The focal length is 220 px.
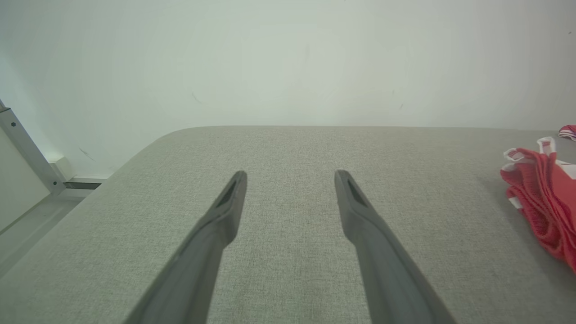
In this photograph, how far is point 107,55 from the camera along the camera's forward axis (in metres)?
0.585

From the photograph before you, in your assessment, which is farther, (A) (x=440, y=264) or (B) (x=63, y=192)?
(B) (x=63, y=192)

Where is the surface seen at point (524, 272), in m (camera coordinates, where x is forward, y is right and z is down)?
(0.190, 0.218, 0.107)

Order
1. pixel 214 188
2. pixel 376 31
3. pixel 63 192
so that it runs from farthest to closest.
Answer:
pixel 63 192, pixel 376 31, pixel 214 188

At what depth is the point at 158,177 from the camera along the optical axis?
0.335m

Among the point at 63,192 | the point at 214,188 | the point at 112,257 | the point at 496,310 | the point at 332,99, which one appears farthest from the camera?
the point at 63,192

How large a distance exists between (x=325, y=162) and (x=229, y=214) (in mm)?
265

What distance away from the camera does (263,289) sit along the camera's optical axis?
0.193 meters

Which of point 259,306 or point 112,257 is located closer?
point 259,306

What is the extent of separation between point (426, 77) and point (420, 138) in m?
0.268

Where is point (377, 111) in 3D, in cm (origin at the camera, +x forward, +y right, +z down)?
(62.1, 25.2, -12.7)

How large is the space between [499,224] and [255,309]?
26.6 centimetres

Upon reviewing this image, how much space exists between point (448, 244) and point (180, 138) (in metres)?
0.479

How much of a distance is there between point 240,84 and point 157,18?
0.257 m

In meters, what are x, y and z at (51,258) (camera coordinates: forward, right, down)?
(0.224, -0.258, 0.111)

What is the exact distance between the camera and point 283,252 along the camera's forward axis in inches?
8.61

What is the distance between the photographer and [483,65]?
21.25 inches

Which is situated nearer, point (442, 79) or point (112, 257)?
point (112, 257)

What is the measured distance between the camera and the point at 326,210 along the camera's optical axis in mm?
255

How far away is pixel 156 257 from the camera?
21.8 centimetres

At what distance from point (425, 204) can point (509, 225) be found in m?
0.086

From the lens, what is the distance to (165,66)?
59.2cm

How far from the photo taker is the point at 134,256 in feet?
0.718
